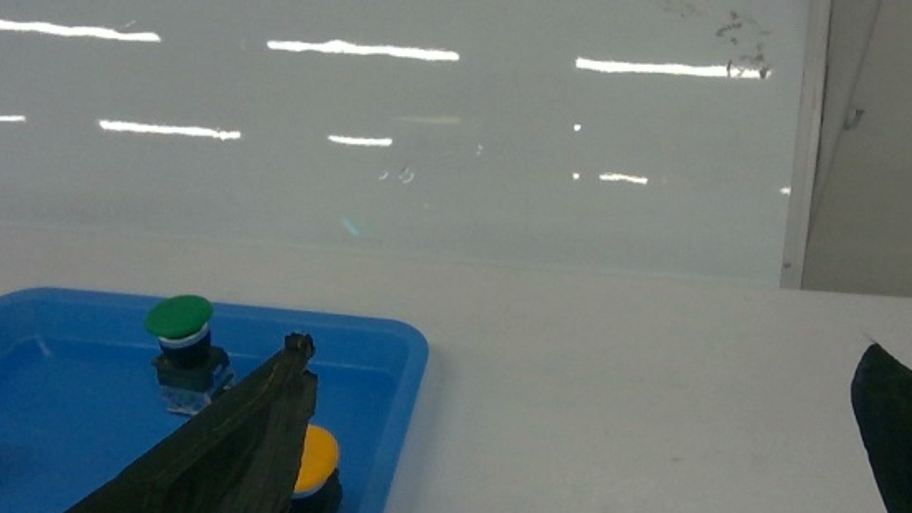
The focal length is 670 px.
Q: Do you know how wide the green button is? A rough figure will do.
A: That'd be about 4 centimetres.
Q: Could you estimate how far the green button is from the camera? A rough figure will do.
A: 40 centimetres or so.
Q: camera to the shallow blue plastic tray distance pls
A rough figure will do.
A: Roughly 47 centimetres from the viewpoint.
